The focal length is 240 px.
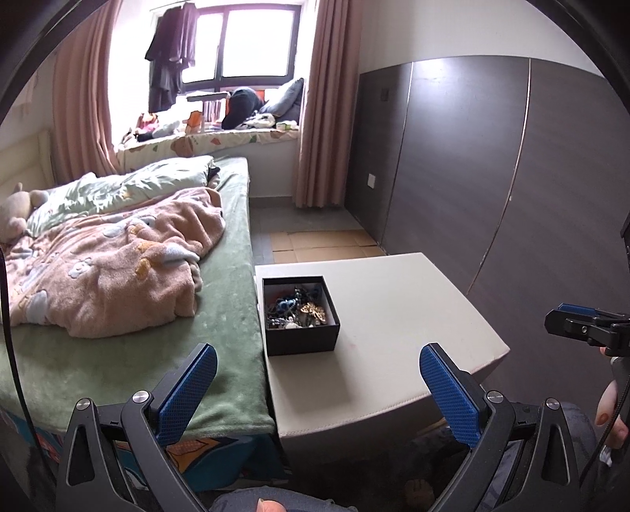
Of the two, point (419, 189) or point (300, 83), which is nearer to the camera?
point (419, 189)

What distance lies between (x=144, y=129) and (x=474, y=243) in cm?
283.9

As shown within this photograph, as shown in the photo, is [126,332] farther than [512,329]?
No

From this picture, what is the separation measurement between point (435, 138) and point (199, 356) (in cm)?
120.8

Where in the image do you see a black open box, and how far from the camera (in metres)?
(301, 339), 0.330 metres

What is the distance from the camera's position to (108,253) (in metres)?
0.371

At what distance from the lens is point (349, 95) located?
56.23 inches

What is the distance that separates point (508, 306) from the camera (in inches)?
25.45

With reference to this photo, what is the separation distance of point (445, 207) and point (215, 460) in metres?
1.129

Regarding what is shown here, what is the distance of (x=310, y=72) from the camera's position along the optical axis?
124.0 centimetres

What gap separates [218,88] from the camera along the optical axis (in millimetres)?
1920

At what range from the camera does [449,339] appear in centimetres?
38.8

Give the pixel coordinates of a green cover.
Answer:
(221, 355)

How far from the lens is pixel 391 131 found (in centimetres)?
122.7

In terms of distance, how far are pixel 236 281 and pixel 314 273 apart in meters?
0.167

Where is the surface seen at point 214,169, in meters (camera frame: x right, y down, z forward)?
(-0.477, -0.485, 0.976)

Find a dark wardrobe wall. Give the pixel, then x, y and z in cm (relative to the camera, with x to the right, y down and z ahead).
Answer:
(492, 158), at (63.5, -41.9, 63.1)

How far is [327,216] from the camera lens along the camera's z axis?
190.6 cm

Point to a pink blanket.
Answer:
(106, 268)

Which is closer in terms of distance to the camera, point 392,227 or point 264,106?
point 392,227

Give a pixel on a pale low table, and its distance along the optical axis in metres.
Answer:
(398,315), 0.436 metres

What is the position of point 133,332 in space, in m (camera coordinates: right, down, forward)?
(-0.322, 0.102, 0.327)
